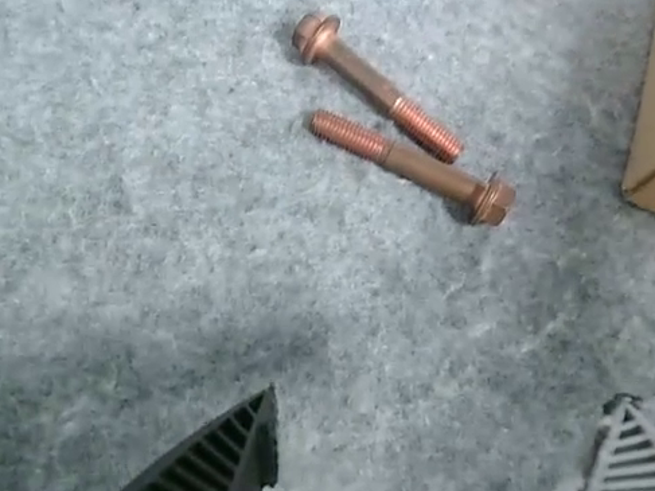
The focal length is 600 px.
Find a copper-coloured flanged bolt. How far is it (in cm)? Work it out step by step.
Location: (316, 39)
Opposite edges: (301, 19), (438, 158)
Span in pixels = √((438 - 301)² + (158 - 19)²) = 195 px
Actual span ≈ 7.0 cm
Distance from the camera = focal length × actual span / span in pixels = 600 × 7.0 / 195 = 21.5 cm
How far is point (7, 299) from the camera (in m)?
0.17
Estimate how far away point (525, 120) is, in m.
0.24
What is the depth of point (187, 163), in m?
0.20
